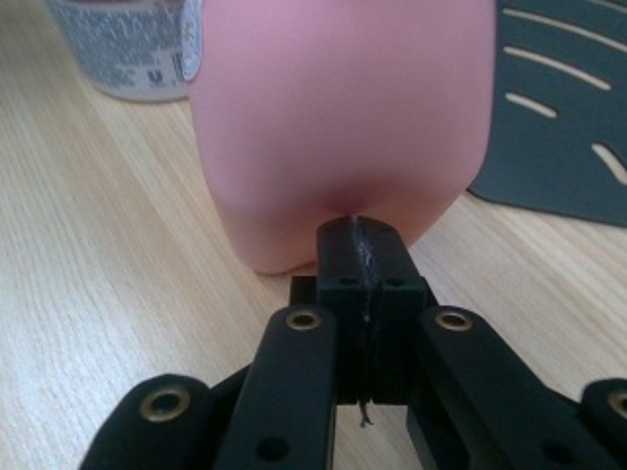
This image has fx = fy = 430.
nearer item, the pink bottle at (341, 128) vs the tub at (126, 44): The pink bottle.
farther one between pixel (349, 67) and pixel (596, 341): Pixel (596, 341).
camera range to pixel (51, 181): 17.2 cm.
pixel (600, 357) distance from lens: 13.6 cm.
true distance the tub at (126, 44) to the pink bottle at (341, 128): 13.8 cm.
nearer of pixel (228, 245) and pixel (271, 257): Pixel (271, 257).
